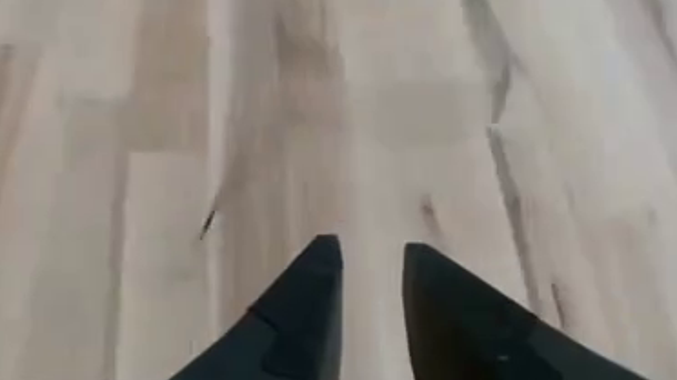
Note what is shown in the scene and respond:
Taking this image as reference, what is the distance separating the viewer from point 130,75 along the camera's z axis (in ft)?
1.139

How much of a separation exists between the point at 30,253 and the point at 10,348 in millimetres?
46

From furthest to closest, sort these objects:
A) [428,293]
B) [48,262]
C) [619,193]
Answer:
1. [619,193]
2. [48,262]
3. [428,293]

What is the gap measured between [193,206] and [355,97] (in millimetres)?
126

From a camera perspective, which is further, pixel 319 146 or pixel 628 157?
pixel 628 157

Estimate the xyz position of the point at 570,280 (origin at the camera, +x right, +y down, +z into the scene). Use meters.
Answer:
(0.135, 0.053, 0.350)

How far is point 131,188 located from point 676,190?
0.347 m

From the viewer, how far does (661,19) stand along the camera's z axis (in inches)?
18.61

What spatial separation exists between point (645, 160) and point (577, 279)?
0.111 metres

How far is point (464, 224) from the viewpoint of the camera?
1.155 feet

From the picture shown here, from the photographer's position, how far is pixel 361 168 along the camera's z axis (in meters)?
0.353

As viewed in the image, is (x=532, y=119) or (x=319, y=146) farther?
(x=532, y=119)

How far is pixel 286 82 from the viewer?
0.369 meters

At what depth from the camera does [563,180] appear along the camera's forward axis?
1.251 feet

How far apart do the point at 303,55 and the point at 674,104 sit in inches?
10.82

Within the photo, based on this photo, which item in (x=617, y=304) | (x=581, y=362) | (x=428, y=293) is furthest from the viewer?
(x=617, y=304)

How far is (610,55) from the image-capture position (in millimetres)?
441

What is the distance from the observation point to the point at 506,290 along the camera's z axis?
339 mm

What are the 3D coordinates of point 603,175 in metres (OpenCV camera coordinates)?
(0.173, -0.010, 0.389)

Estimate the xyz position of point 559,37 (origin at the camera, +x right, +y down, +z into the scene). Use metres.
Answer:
(0.165, -0.114, 0.439)

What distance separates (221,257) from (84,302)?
7.0cm

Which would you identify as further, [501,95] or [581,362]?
[501,95]

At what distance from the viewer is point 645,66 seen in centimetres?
44.4
